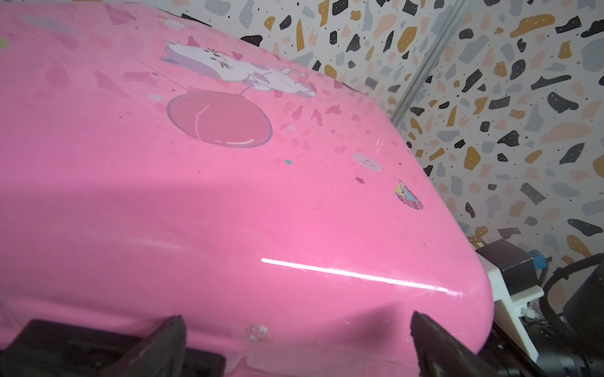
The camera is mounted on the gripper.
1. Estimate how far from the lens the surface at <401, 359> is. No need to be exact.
approximately 111 millimetres
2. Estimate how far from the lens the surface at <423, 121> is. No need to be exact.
approximately 776 millimetres
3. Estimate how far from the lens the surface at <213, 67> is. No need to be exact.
approximately 194 millimetres
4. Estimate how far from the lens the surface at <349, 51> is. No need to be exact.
approximately 616 millimetres
